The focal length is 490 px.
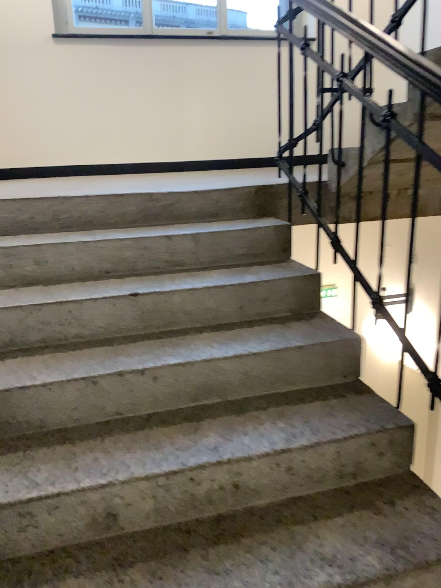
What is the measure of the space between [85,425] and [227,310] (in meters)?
0.64

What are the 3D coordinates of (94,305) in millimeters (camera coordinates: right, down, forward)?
(-433, 62, 1693)

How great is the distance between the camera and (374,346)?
448 centimetres

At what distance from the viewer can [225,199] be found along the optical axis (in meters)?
2.30

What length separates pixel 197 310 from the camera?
1.78 meters

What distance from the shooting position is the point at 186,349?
5.16ft

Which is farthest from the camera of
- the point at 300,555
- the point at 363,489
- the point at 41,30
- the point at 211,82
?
the point at 211,82

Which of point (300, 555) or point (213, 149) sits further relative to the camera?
point (213, 149)

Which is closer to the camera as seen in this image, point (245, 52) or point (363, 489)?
point (363, 489)

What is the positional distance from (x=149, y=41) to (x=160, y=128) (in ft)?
2.26

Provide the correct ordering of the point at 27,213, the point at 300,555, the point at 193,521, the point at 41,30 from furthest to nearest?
the point at 41,30
the point at 27,213
the point at 193,521
the point at 300,555

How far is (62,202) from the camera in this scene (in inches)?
85.6

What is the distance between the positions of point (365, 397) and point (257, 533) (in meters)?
0.56

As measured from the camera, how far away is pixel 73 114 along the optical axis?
13.4 ft

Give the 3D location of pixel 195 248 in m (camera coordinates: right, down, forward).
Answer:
(-0.10, -0.16, 2.02)

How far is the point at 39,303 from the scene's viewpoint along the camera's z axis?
166cm

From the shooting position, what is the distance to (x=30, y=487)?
1.17 m

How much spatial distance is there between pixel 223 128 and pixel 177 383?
11.1ft

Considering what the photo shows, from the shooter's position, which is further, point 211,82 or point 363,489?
point 211,82

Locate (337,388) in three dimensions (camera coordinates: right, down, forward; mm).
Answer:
(390, 332, 1616)

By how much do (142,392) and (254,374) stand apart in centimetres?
36

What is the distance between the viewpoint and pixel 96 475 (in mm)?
1206

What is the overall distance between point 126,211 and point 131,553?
4.71ft
